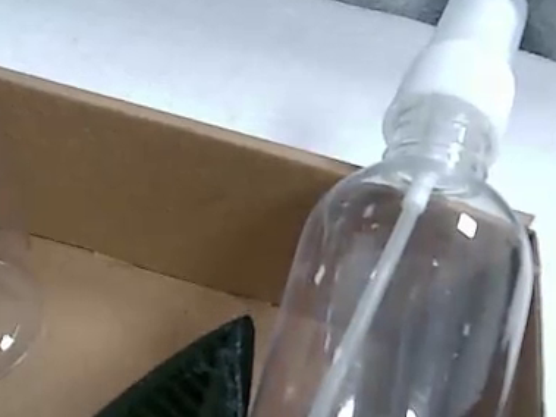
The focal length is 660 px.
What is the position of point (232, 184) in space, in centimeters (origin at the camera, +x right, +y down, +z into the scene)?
(-1.2, -0.6, 17.1)

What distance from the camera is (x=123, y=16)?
28.4 centimetres

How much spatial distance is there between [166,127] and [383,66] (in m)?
0.145

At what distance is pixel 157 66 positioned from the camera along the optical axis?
0.864 ft

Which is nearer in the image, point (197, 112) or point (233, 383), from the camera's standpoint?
point (233, 383)

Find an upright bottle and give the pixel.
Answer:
(421, 206)

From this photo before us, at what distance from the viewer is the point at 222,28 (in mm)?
289

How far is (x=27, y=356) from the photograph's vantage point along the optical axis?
0.181 metres

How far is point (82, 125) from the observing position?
17.1 centimetres

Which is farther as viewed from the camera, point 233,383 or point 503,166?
point 503,166

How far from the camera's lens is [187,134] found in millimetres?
163

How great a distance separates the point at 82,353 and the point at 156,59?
12.9cm

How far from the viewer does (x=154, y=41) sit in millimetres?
275

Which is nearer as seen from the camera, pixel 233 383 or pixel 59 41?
pixel 233 383

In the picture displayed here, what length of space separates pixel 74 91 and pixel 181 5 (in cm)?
14.4

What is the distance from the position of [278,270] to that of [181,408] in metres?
0.087

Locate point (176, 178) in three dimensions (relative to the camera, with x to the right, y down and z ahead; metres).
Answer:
(-0.026, -0.008, 0.175)

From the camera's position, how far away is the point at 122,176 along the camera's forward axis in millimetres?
180
